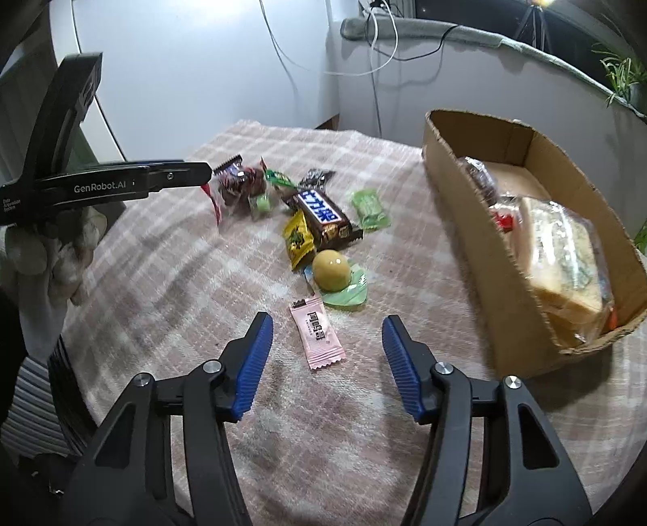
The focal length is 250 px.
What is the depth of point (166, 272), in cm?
19.7
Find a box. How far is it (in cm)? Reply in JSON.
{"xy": [526, 347], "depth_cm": 8.5}
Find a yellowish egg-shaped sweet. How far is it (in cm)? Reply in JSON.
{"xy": [331, 269], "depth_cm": 16.4}
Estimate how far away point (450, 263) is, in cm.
17.2
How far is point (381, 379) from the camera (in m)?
0.128
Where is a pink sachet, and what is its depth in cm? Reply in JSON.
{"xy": [322, 346], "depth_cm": 14.1}
